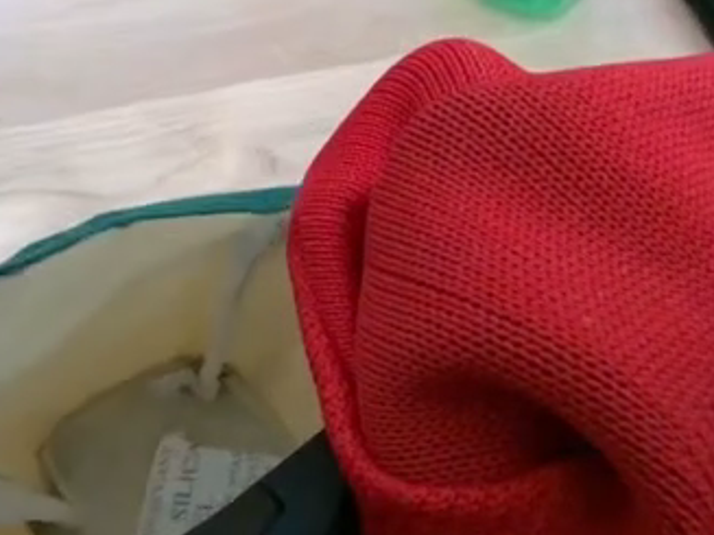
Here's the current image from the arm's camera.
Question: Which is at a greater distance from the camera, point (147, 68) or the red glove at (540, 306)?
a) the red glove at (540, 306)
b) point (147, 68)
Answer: b)

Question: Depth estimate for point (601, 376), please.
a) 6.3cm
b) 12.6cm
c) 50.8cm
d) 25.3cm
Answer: a)

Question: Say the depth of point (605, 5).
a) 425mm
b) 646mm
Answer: a)

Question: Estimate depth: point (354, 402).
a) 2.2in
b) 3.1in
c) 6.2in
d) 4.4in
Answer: b)

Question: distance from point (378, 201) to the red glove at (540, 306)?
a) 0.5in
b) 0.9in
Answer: b)

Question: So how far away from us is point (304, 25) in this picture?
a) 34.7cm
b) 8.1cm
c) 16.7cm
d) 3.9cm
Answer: a)

